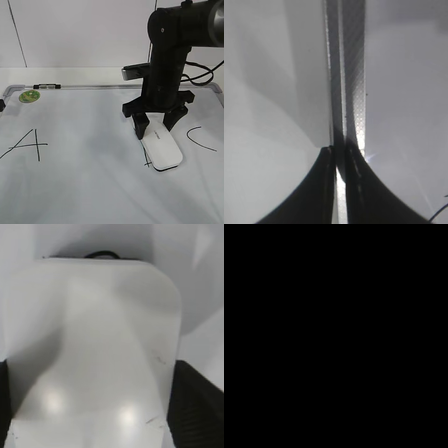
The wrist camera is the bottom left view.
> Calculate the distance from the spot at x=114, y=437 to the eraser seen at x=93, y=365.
roughly 31 mm
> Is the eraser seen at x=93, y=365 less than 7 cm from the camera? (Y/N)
N
